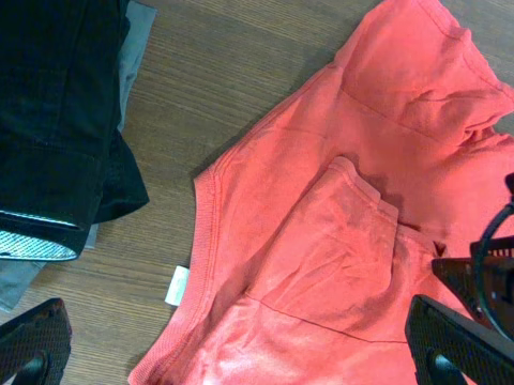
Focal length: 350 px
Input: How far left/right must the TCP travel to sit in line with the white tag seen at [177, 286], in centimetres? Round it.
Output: Left 6 cm
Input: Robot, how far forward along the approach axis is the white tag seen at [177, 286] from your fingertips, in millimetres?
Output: 172 mm
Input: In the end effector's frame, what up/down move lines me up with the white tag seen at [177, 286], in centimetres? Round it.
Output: Down 14 cm
